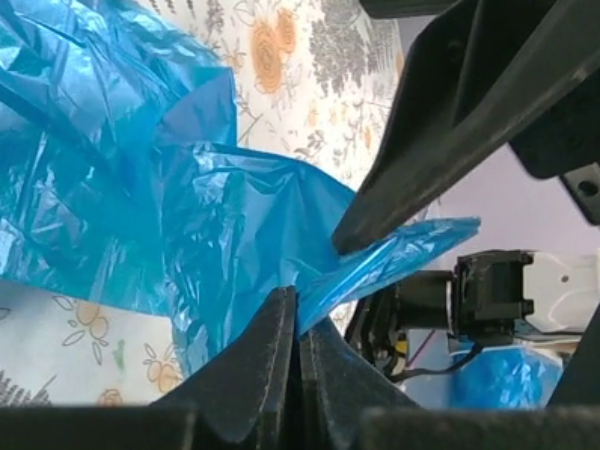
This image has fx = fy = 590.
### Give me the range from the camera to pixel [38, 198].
Estimated at 20.1 cm.

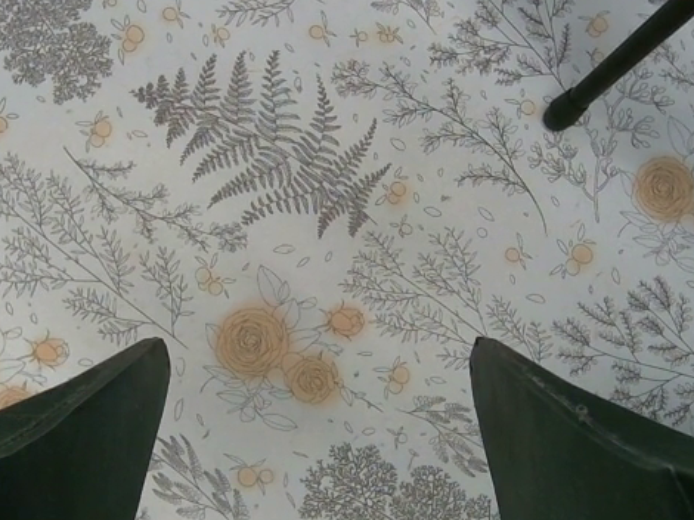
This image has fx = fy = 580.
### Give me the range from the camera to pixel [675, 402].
Estimated at 35.0 cm.

